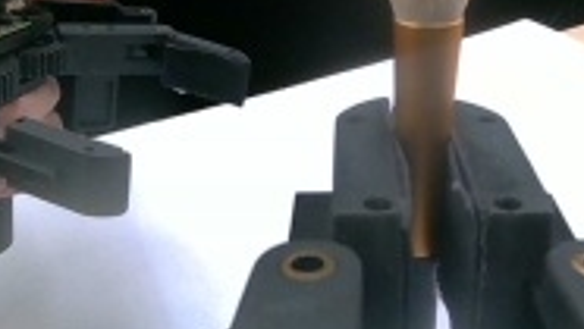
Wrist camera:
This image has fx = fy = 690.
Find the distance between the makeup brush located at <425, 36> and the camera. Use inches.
About 3 in.

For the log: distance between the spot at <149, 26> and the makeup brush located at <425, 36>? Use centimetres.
About 24 cm.

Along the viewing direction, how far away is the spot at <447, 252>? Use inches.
About 3 in.

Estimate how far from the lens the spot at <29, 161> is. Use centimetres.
About 21 cm.

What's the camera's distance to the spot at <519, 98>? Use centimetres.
About 50 cm.

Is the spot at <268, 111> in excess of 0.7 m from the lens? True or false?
False.

